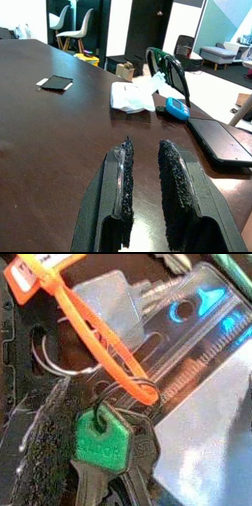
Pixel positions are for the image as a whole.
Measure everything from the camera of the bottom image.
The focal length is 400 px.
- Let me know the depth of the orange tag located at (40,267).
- Approx. 11.7 cm.
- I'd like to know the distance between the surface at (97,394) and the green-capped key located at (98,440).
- Approx. 1.7 cm.
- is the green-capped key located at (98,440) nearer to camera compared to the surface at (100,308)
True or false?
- True.
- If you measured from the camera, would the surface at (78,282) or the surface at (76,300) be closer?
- The surface at (76,300).
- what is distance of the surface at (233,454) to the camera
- Approx. 11.4 cm.
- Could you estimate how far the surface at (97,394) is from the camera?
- Approx. 12.4 cm.
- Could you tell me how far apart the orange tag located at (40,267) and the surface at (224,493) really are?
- Approx. 8.4 cm.
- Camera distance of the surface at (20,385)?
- Approx. 12.7 cm.
